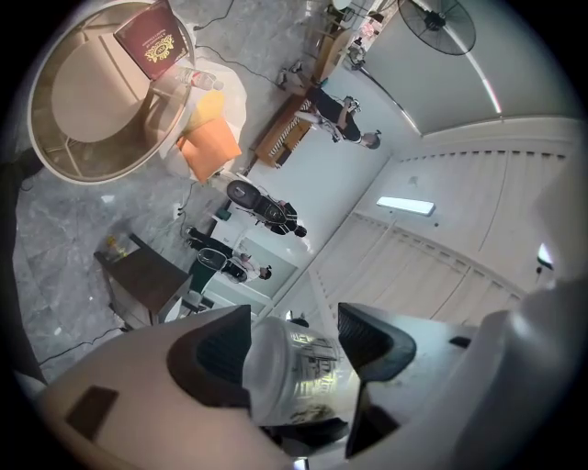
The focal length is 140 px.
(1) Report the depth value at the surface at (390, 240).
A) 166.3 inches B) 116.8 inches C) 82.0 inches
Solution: C
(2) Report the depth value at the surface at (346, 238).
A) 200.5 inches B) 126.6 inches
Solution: B
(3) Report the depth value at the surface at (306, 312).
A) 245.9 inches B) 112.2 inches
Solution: B
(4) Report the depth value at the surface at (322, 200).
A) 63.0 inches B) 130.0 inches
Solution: B
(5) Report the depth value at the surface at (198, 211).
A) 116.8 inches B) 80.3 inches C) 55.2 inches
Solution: B
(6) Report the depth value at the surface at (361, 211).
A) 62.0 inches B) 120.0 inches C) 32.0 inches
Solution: B
